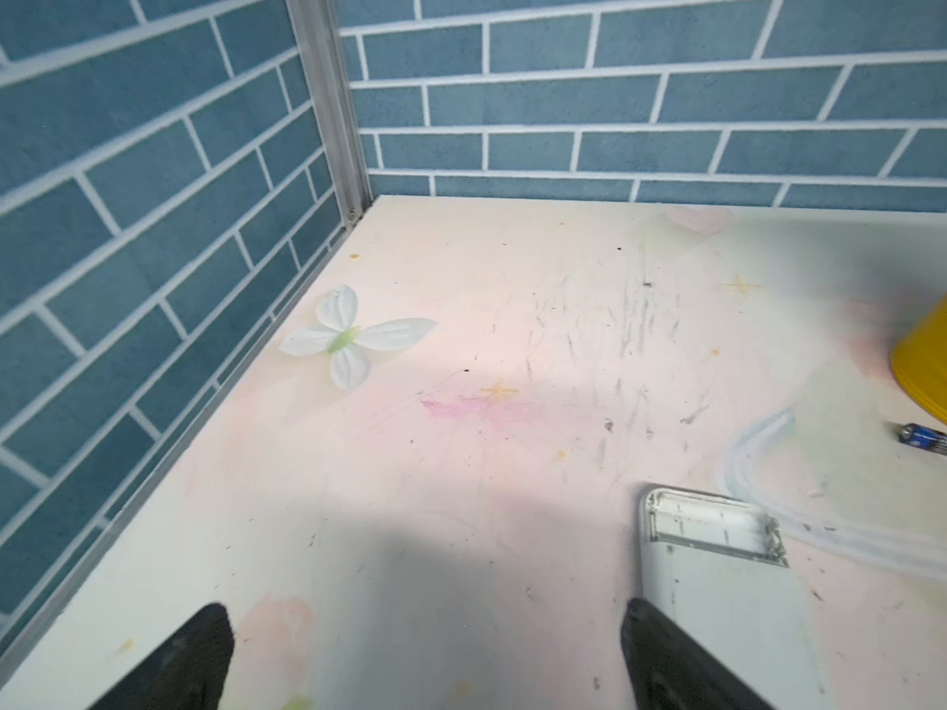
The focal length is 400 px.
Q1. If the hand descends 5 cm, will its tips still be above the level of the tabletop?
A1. Yes.

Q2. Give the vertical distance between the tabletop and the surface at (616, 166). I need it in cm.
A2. 1.6 cm.

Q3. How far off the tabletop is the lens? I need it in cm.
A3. 19.5 cm.

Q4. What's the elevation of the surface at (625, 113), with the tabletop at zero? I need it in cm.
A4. 6.1 cm.

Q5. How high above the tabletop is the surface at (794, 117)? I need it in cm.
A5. 5.4 cm.

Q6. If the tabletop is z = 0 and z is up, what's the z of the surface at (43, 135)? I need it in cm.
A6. 14.7 cm.

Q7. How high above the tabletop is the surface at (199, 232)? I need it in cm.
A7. 6.2 cm.

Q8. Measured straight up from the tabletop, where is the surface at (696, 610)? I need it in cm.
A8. 1.7 cm.

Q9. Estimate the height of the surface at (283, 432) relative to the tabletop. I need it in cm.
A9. 0.0 cm.

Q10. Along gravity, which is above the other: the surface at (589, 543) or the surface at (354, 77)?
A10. The surface at (354, 77).

